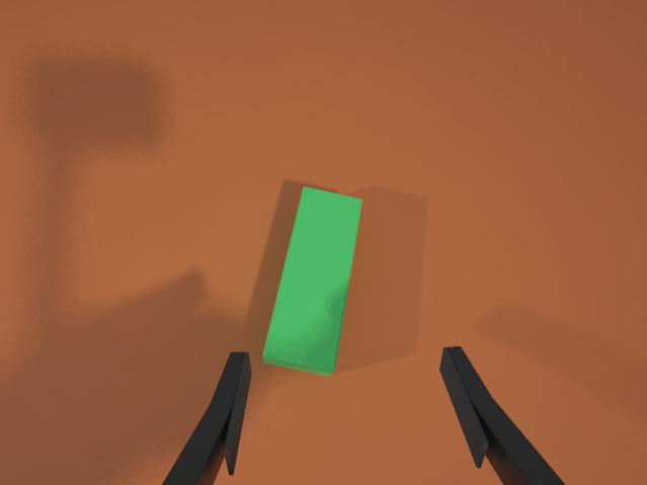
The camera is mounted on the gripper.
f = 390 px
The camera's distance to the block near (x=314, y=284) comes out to 6.8 inches.
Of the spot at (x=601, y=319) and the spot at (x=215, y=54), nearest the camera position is the spot at (x=601, y=319).
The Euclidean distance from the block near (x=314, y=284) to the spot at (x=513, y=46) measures 9.9 inches.
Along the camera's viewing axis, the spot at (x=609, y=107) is 10.8 inches out.
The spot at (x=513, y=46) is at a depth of 11.4 inches.
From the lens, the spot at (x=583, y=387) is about 7.5 inches away.
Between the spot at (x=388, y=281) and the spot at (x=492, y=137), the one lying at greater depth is the spot at (x=492, y=137).
